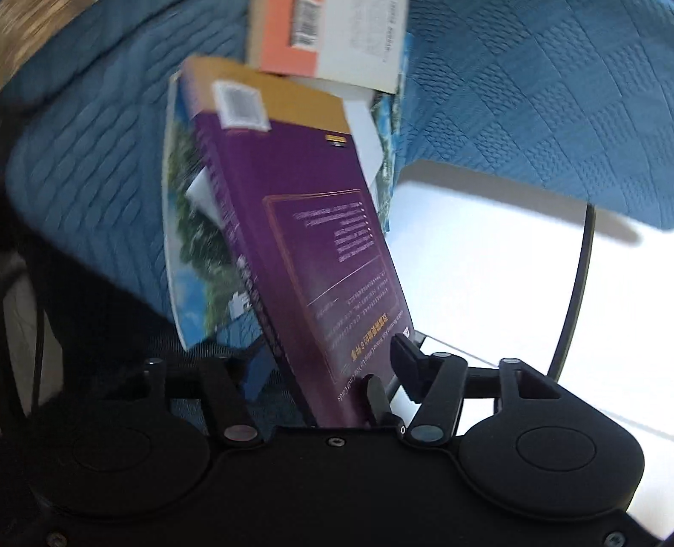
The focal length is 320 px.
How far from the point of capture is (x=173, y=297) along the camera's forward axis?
0.18 m

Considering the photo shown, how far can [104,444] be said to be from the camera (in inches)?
1.80

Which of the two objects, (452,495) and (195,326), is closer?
(452,495)

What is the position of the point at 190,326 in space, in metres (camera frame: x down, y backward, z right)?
(0.038, -0.201, -0.102)

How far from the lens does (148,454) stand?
0.156ft

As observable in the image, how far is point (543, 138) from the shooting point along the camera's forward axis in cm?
34.6

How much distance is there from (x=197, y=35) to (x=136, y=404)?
172mm

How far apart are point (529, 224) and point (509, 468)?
564 millimetres

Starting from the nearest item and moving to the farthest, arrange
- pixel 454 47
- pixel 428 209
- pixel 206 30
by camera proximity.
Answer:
pixel 206 30
pixel 454 47
pixel 428 209

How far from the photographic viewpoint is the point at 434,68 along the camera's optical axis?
0.35 meters

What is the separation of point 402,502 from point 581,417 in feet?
0.16

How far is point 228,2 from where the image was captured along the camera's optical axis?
12.3cm

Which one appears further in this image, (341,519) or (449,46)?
(449,46)

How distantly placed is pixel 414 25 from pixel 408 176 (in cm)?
32.5

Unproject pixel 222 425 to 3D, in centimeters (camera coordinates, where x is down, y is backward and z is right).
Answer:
(3.4, -6.2, -2.6)

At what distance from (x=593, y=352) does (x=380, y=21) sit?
1.832 ft

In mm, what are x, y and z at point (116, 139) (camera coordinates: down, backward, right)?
(-63, -114, -106)

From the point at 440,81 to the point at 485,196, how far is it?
0.25 metres

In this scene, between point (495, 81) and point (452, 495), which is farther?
point (495, 81)

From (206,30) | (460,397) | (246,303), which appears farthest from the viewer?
(246,303)

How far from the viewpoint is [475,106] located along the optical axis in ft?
1.20

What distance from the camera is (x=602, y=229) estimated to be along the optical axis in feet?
1.48

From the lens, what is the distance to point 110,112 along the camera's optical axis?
0.10 meters
